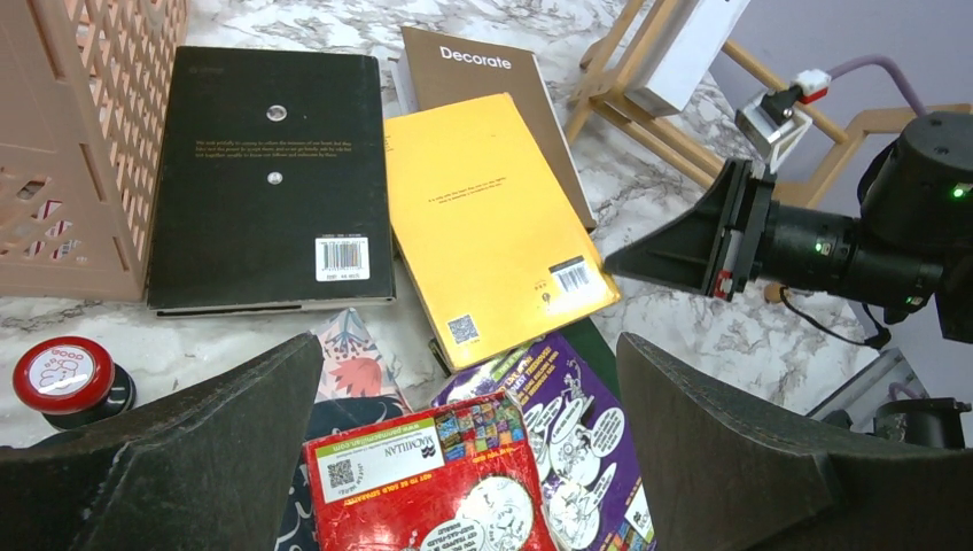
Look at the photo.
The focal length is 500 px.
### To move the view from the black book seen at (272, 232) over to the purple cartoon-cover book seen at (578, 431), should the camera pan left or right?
right

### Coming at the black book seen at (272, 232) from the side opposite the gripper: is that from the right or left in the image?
left

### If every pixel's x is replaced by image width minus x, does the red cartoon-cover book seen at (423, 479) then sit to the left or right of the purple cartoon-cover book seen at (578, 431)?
right

